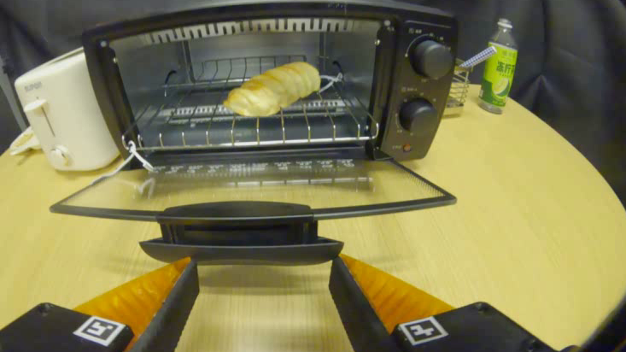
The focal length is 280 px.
> Which has the larger depth value, the white pop-up toaster at pixel column 65, row 110 or the point at column 257, row 350?
Probably the white pop-up toaster at pixel column 65, row 110.
> Which has the larger depth value, the point at column 339, row 41 or the point at column 40, row 255?
Probably the point at column 339, row 41.
> Which has the larger depth value, the point at column 201, row 7 or the point at column 38, row 184?
Probably the point at column 38, row 184.
> What's the depth to the point at column 67, row 155?
That's 24.1 centimeters.
> What depth does the camera see the point at column 477, row 208 at?
The point at column 477, row 208 sits about 25.6 centimeters away.
> The point at column 67, row 155 and the white pop-up toaster at pixel column 65, row 110: distance?
Somewhere around 7.0 centimeters.
